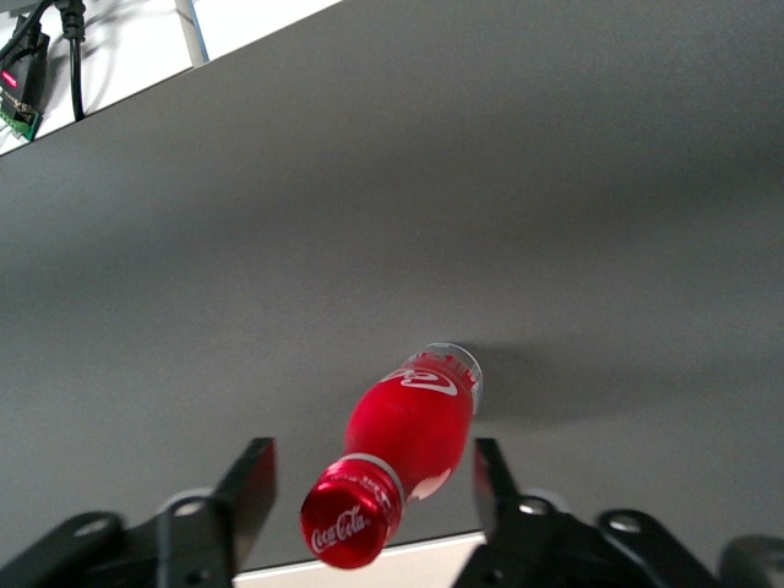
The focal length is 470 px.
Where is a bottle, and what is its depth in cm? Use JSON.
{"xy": [410, 429], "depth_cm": 16.6}
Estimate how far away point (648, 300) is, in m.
0.278
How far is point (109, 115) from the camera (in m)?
0.360
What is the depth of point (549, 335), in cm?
29.1
